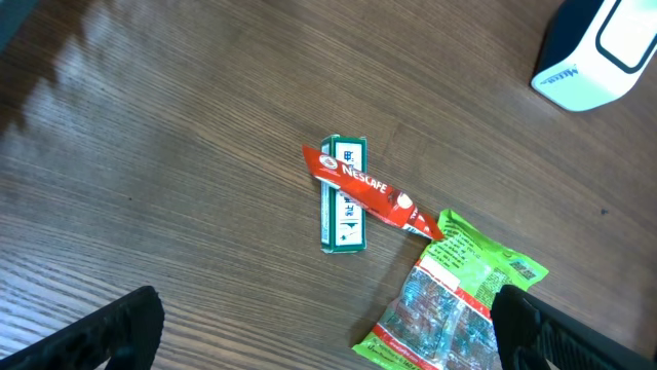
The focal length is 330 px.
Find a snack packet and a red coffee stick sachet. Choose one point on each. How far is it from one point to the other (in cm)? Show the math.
Snack packet: pixel (432, 333), depth ~ 30.7 cm
Red coffee stick sachet: pixel (377, 196), depth ~ 28.0 cm
Difference across the image ~ 13.9 cm
Depth difference = 30.7 - 28.0 = 2.7 cm
Total distance = sqrt(difference across the image**2 + depth difference**2) = sqrt(13.9**2 + 2.7**2) = 14.2 cm
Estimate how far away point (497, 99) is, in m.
0.369
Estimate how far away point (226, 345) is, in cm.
26.7
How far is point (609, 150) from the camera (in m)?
0.428
